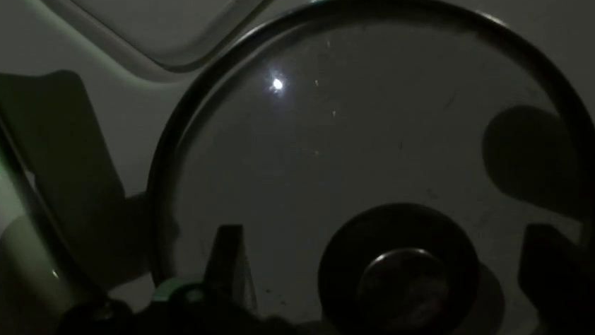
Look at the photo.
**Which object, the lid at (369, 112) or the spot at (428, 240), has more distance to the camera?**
The lid at (369, 112).

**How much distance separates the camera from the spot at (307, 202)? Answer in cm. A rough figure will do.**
~22 cm.

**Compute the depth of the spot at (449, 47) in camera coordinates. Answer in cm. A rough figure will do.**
~21 cm.

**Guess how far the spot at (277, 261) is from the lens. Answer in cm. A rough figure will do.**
~23 cm.

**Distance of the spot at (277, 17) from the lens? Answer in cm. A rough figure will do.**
~20 cm.

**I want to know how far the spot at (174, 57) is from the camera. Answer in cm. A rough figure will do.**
~23 cm.

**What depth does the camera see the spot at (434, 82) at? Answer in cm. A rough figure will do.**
~21 cm.

